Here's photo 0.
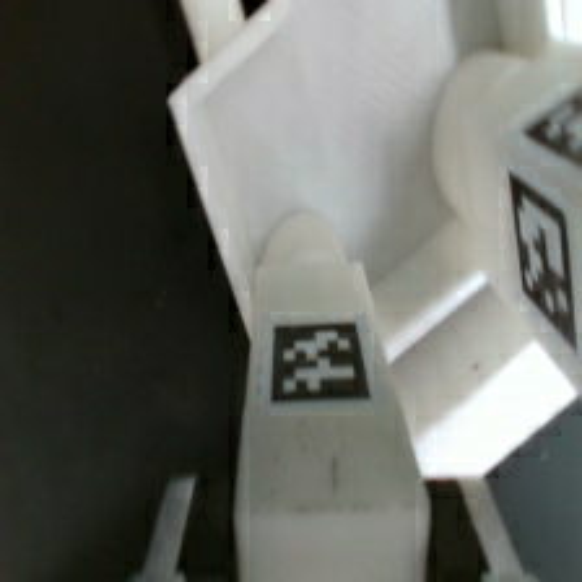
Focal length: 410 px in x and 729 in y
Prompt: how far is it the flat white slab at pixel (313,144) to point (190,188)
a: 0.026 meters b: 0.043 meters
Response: b

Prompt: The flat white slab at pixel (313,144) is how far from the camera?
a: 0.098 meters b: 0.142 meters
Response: b

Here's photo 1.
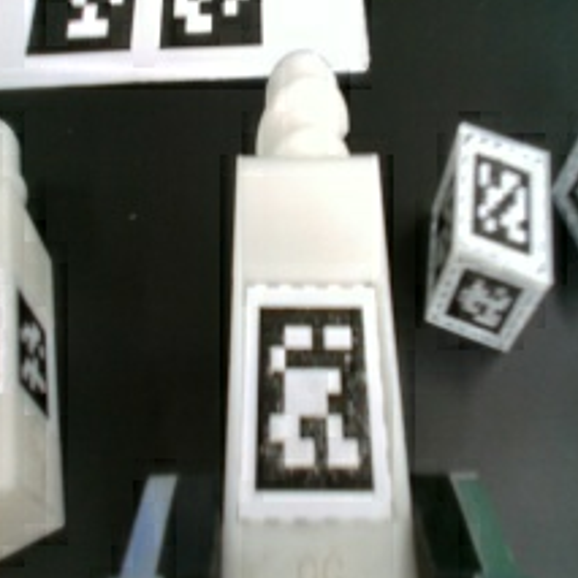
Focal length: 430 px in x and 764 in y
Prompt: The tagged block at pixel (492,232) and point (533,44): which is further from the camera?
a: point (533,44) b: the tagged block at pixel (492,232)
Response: a

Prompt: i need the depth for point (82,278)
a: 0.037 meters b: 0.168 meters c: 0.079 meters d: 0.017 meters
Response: b

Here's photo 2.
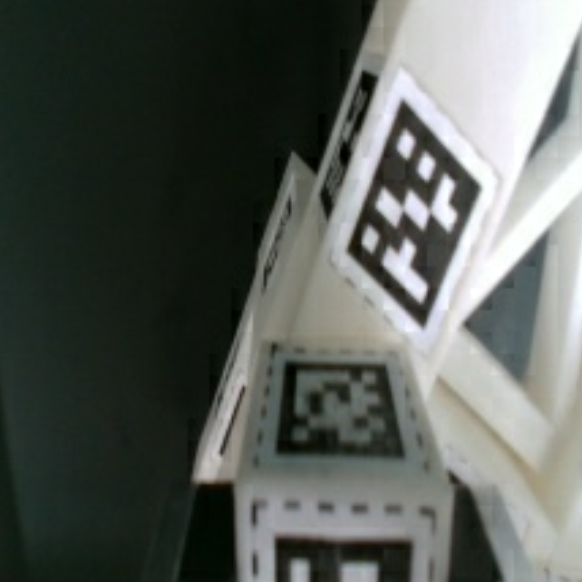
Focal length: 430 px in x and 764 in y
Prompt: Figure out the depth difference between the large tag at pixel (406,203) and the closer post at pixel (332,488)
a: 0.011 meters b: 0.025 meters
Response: b

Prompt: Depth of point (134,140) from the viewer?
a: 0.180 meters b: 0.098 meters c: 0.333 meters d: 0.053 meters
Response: a

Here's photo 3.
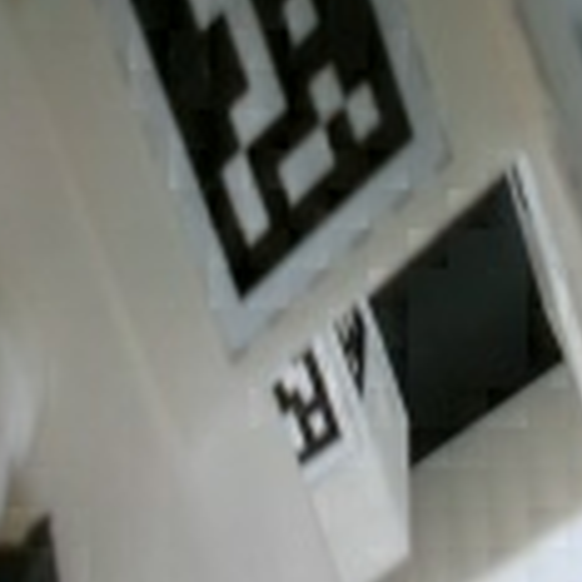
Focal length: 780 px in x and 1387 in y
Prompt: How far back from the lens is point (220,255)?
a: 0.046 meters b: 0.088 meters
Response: b

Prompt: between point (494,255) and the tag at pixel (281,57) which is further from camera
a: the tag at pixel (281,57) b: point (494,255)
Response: b

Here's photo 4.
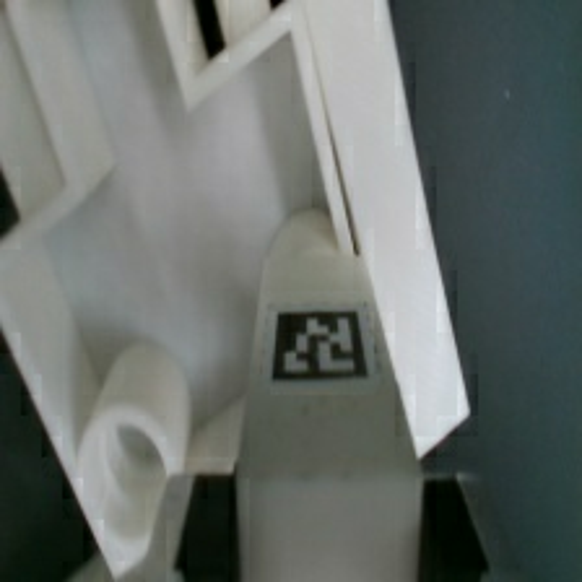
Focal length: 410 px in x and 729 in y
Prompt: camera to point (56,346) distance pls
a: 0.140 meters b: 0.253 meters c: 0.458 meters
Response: a

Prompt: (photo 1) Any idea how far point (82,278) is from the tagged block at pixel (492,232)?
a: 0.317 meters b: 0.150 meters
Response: b

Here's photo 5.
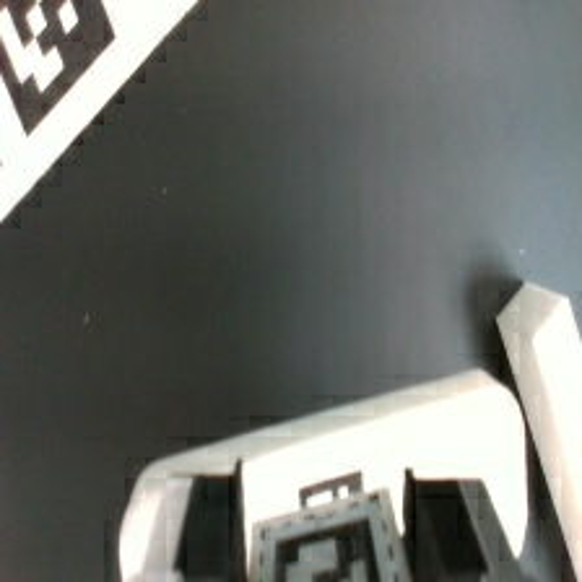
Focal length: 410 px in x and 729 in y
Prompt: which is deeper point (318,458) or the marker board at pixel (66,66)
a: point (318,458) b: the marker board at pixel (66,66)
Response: b

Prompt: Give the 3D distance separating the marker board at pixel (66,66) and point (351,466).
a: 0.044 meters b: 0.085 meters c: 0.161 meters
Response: c

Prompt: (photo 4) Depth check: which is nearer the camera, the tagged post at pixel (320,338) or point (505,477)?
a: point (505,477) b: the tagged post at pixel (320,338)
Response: b

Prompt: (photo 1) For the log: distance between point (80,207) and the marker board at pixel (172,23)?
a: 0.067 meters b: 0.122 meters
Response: a

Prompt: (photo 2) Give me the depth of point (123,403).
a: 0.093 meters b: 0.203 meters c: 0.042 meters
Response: b

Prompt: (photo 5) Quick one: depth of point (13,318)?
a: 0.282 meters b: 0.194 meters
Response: b

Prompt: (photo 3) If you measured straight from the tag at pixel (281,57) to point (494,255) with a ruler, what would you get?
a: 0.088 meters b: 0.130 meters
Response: b

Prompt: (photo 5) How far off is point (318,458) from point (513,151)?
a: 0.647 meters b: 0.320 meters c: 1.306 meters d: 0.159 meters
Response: d

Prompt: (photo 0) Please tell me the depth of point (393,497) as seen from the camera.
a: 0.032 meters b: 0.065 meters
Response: b

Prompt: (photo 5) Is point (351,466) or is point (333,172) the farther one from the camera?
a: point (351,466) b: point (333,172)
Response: b

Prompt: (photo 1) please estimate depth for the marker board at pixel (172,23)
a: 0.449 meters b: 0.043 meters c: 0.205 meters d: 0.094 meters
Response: c

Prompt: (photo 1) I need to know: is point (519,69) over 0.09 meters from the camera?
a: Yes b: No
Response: a

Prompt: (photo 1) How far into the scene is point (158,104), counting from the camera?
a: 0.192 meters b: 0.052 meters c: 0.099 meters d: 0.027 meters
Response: a

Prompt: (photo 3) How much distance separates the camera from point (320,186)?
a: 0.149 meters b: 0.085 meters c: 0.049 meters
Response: b

